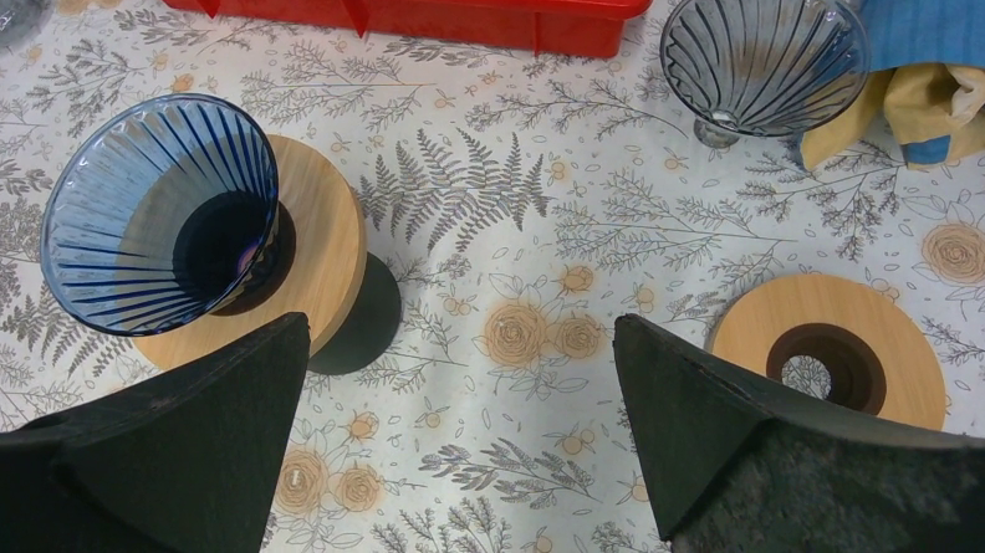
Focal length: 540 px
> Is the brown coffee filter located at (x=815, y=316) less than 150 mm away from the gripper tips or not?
no
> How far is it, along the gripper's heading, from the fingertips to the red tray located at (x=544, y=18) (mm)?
285
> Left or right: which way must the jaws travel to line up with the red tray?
right
